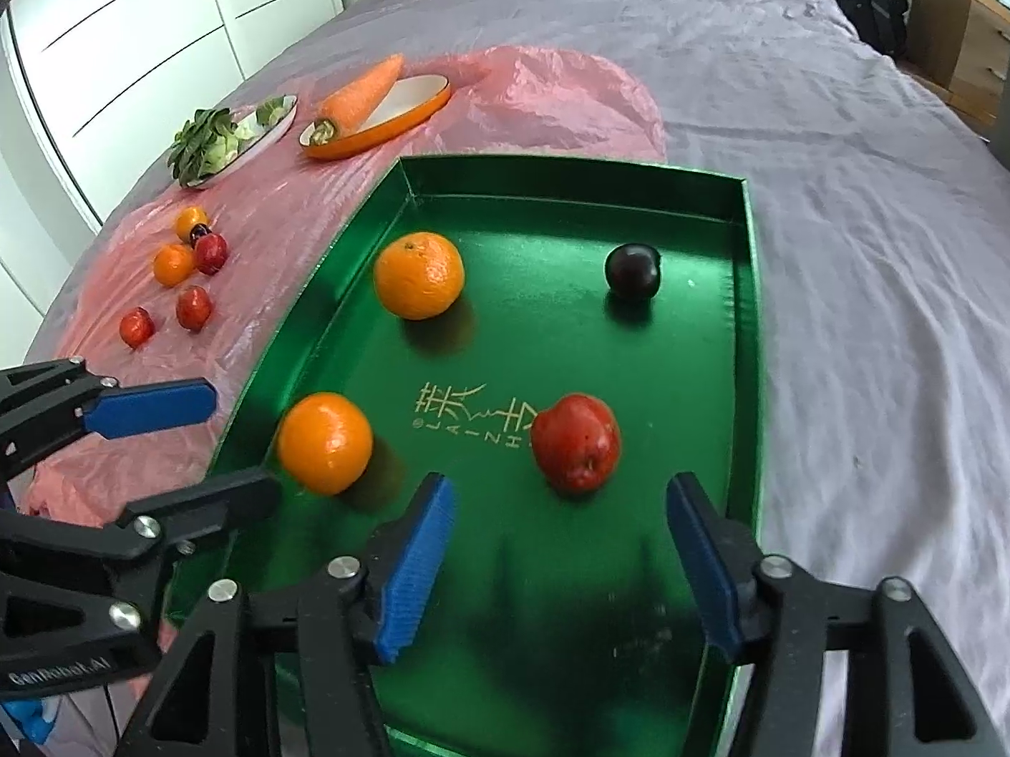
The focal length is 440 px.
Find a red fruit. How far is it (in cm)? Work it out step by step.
Pixel: (574, 436)
Endpoints: (553, 405), (603, 482)
Apparent size = √((603 − 553)² + (482 − 405)²) = 92 px
Real size ≈ 3.2 cm
Distance = focal length × real size ÷ apparent size = 440 × 3.2 ÷ 92 = 15.3 cm
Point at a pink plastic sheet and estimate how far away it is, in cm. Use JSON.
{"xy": [280, 207], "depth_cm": 29.9}
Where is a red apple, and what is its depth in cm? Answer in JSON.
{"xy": [208, 246], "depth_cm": 26.8}
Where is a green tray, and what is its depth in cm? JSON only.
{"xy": [558, 682], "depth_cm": 12.7}
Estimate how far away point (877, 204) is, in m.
0.246
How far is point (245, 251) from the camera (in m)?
0.272
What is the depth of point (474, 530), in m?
0.159
